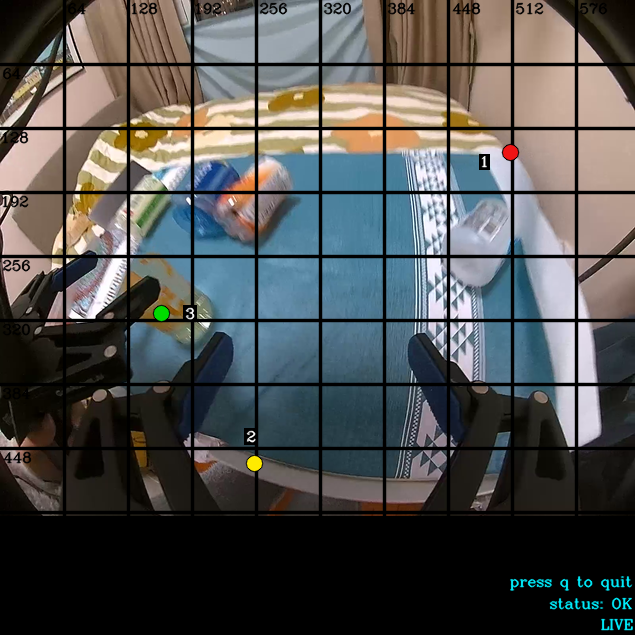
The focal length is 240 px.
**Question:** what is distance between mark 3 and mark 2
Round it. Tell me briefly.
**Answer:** Looks like 15 cm.

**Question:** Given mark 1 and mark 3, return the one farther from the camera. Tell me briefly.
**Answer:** Mark 1 is the farther one.

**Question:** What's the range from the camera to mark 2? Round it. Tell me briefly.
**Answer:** 15 cm or so.

